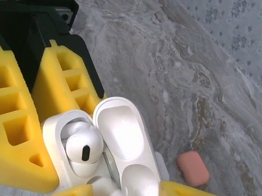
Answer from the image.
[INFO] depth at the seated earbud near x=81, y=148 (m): 0.086
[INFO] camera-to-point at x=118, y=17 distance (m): 0.616
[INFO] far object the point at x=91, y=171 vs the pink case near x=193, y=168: pink case near x=193, y=168
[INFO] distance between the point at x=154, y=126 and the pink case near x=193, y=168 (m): 0.105
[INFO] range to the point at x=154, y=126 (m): 0.448
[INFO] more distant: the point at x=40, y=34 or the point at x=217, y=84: point at x=217, y=84
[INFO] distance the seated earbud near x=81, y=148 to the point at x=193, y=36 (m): 0.623
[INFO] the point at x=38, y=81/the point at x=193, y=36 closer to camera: point at x=38, y=81
